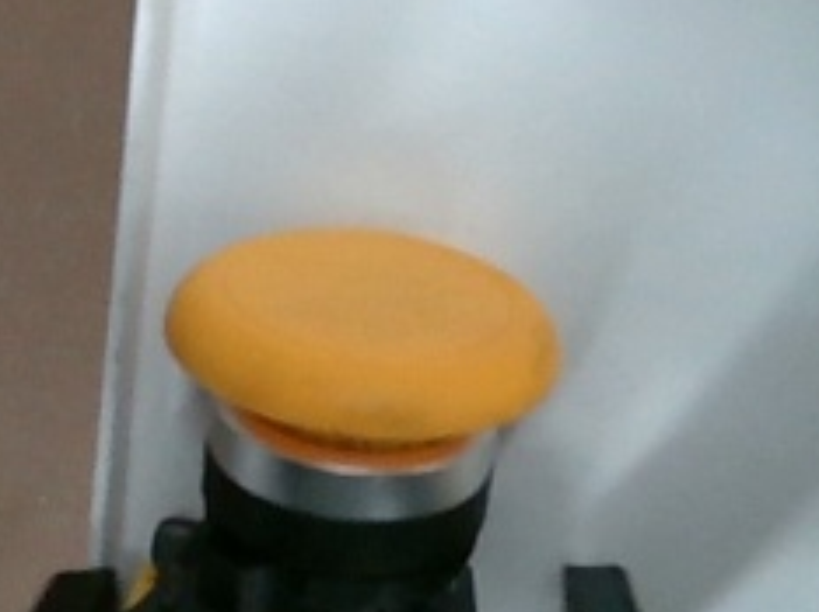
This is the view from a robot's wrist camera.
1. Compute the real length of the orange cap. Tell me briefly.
Roughly 0.037 m at its longest.
